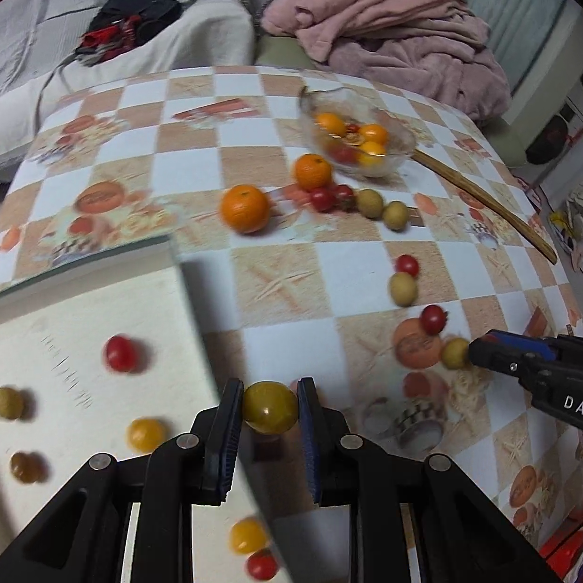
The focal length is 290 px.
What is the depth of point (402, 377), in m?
0.193
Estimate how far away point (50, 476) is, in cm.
12.8
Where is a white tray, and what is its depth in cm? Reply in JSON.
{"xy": [36, 337], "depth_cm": 16.2}
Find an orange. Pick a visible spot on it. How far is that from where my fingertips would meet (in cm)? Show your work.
Where the fingertips would meet: pixel (270, 387), depth ≈ 13.1 cm
Orange: pixel (245, 205), depth ≈ 19.6 cm
Ahead = object depth − fingertip depth = 19.6 − 13.1 = 6.5 cm
Right of the fingertips ≈ -1.8 cm
Down from the fingertips ≈ -11.0 cm
Distance = √(ahead² + right² + down²) = √(6.5² + (-1.8)² + (-11.0)²) = 12.9 cm
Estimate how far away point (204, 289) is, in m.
0.200
